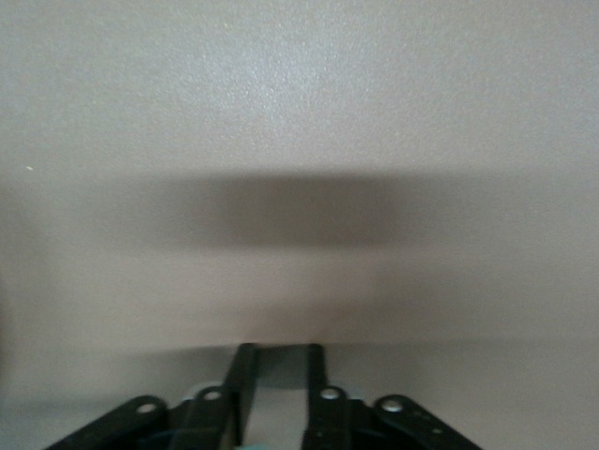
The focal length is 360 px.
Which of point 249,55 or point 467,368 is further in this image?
point 467,368

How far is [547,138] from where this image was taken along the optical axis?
0.136m

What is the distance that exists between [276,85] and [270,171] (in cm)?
3.1

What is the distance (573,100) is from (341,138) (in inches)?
3.42

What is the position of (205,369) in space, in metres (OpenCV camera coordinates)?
(-0.042, 0.061, 0.158)

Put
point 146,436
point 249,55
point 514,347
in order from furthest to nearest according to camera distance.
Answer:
point 514,347, point 249,55, point 146,436

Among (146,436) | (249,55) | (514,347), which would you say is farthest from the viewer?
(514,347)

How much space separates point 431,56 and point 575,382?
0.152 meters

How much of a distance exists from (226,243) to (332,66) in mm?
78

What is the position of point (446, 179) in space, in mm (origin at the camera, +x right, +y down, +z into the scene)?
(56, -19, 139)

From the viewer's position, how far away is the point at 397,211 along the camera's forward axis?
142 millimetres

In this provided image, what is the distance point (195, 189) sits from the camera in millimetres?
140

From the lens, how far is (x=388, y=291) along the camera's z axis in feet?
0.490

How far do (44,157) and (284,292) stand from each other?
106mm

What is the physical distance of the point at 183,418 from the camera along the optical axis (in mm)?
104

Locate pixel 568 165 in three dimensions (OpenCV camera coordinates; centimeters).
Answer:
(10.2, -2.4, 13.8)

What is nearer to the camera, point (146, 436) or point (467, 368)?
point (146, 436)

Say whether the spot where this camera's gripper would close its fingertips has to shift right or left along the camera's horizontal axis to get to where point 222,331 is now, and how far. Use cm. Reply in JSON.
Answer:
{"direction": "left", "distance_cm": 2.4}

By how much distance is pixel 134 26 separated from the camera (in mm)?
128

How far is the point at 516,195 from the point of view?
0.141 meters

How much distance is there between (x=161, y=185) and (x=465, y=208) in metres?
0.119

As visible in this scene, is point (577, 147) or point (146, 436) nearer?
point (146, 436)

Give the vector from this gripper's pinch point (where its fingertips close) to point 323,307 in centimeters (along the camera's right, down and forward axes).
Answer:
(1.9, -2.9, -1.3)

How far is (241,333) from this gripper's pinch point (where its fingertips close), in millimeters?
26

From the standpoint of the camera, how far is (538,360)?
157 mm

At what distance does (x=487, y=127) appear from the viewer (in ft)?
0.443

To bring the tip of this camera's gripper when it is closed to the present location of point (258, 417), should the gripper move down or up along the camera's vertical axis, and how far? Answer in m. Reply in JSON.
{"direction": "down", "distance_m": 0.023}
